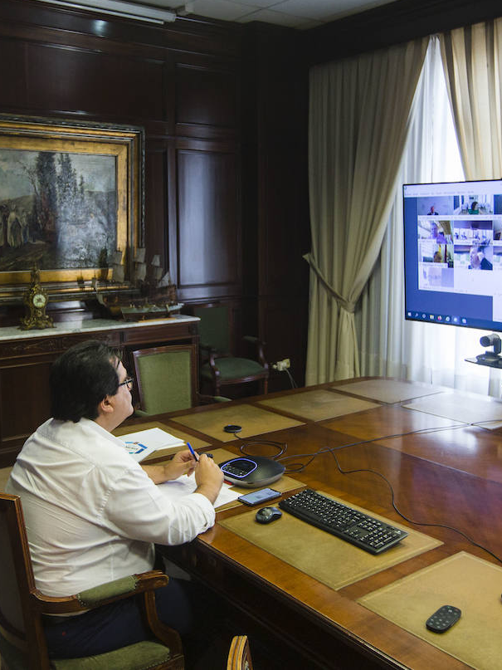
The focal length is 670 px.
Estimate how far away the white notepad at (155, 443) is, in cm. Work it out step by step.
Opposite edges: (132, 457), (182, 439)
True size across the view ≈ 17.8 cm
Size in pixels = √((182 - 132)² + (457 - 439)²) = 53 px
Distance = focal length × true size / size in pixels = 670 × 17.8 / 53 = 225.0 cm
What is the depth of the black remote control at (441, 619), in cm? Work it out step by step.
Opposite edges: (430, 631), (456, 607)
True size across the view ≈ 6.4 cm
Size in pixels = √((456 - 430)² + (631 - 607)²) = 35 px
Distance = focal length × true size / size in pixels = 670 × 6.4 / 35 = 122.5 cm
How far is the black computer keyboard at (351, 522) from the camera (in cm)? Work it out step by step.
Opposite edges: (285, 498), (393, 546)
True size across the view ≈ 27.9 cm
Size in pixels = √((393 - 285)² + (546 - 498)²) = 118 px
Distance = focal length × true size / size in pixels = 670 × 27.9 / 118 = 158.4 cm
